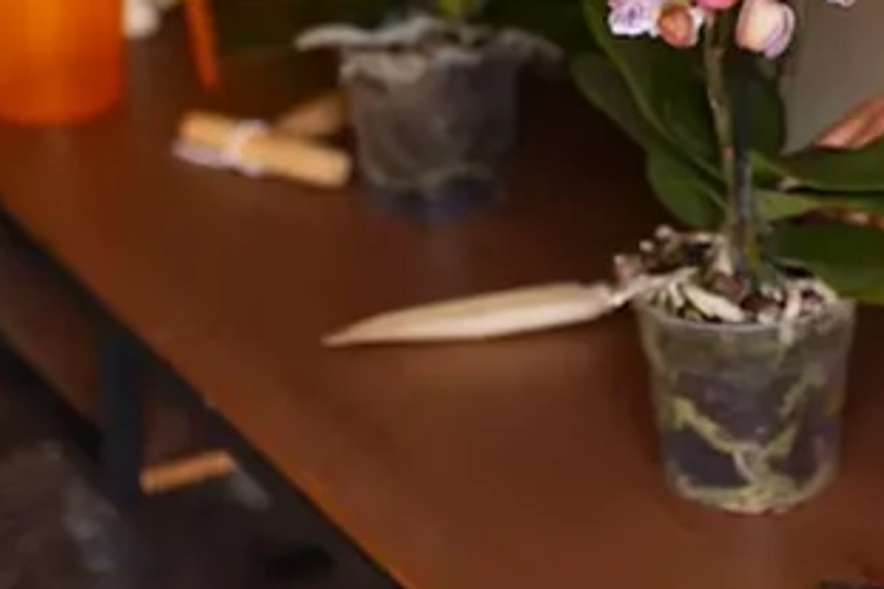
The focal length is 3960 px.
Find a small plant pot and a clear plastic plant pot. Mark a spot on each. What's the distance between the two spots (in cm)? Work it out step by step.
Small plant pot: pixel (433, 112), depth: about 233.8 cm
Clear plastic plant pot: pixel (748, 405), depth: about 205.3 cm
Offset across the image: about 23.7 cm
Depth offset = 233.8 - 205.3 = 28.5 cm
Straight-line distance = sqrt(offset across the image^2 + depth offset^2) = sqrt(23.7^2 + 28.5^2) = 37.1 cm
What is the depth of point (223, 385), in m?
2.19
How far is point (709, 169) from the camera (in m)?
2.09
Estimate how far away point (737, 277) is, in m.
2.06
